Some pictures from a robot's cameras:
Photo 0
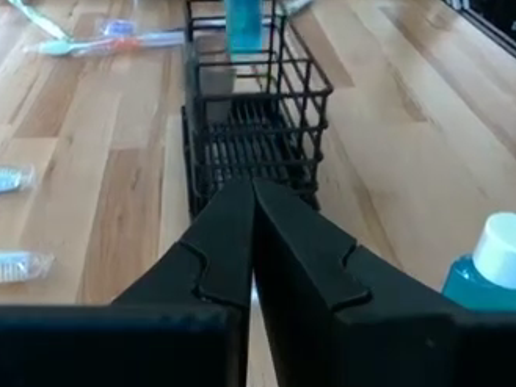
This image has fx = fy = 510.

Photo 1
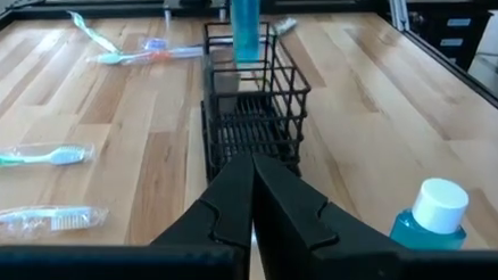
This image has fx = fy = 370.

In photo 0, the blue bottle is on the right.
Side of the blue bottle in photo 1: right.
